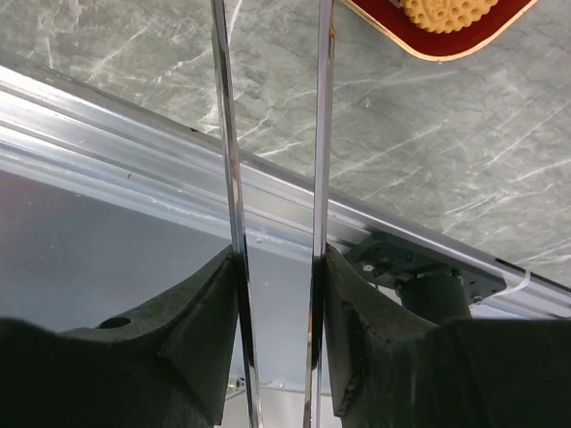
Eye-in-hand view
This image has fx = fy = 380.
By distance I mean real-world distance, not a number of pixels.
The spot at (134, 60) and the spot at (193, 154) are 73 mm apart.
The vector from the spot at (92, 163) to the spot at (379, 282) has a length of 287 mm.
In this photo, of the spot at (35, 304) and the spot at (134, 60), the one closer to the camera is the spot at (134, 60).
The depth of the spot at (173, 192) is 291 mm.
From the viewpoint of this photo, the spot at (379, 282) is 396 mm away.
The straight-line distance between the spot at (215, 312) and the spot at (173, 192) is 203 mm.
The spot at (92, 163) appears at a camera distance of 265 mm.
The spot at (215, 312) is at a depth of 104 mm.
